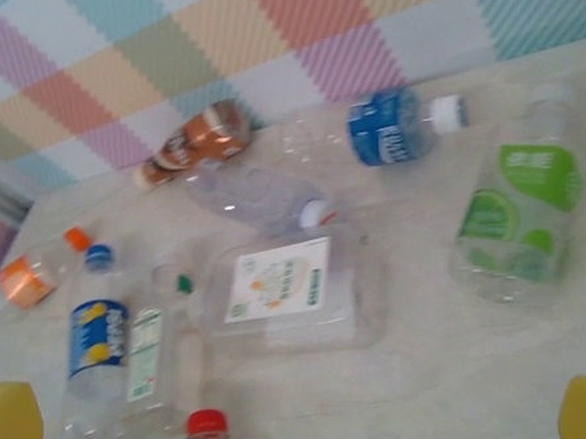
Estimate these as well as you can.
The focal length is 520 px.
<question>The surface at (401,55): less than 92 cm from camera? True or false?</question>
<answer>true</answer>
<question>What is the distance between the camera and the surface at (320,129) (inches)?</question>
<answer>21.2</answer>
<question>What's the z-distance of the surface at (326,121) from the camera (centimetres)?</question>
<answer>53.9</answer>
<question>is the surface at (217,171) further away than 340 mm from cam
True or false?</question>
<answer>true</answer>
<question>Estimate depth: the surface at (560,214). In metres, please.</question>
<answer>0.317</answer>
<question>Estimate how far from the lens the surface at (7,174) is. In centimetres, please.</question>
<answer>81.2</answer>
